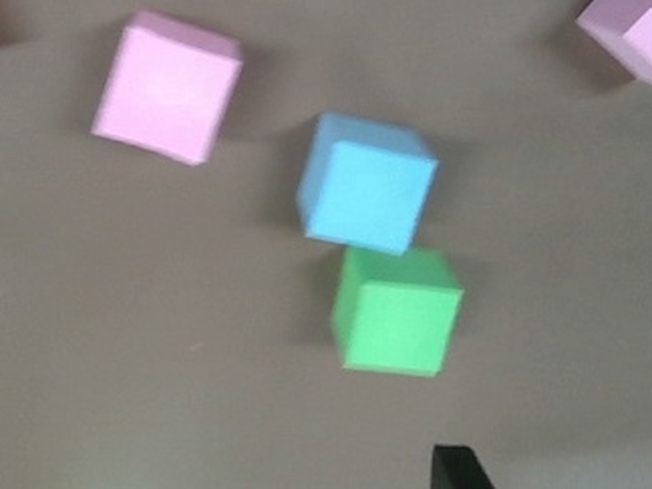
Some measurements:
Depth of the green block at <399, 312> from the viewer (centimeters)? Return JSON. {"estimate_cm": 48.6}
Need depth of the surface at <222, 129> from the camera. I need it in centimeters. Return JSON. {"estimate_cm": 48.5}
Depth estimate for the surface at <377, 83>, please. I need it in centimeters. Return JSON. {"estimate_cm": 48.7}
